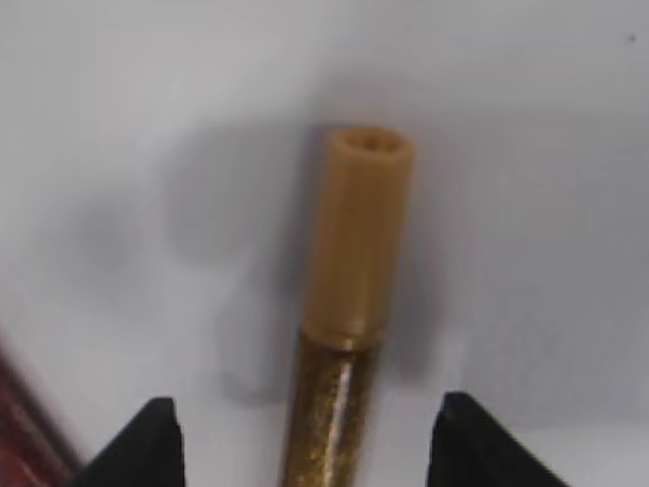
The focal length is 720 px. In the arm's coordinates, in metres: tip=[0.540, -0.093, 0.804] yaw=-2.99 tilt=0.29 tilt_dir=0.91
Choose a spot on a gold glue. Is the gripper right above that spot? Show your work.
Gold glue: pixel (342, 382)
Going straight down, the gripper lands at: (303, 412)
Gap right in the picture ≈ 0.006 m
Gap up in the picture ≈ 0.007 m
Picture right, in the arm's axes = (cos(yaw), sin(yaw)) = (cos(-2.99), sin(-2.99)) = (-0.989, -0.151)
Picture up, in the arm's axes = (-sin(yaw), cos(yaw)) = (0.151, -0.989)
Move = gap right × picture right + gap up × picture up = 0.006 × (-0.989, -0.151) + 0.007 × (0.151, -0.989) = (-0.005, -0.008) m
New position = tip + move = (0.540, -0.093) + (-0.005, -0.008) = (0.535, -0.101) m
Distance to move = √((-0.005)² + (-0.008)²) = 0.009 m
Lined up (within 0.02 m)? 0.009 < 0.02, so yes
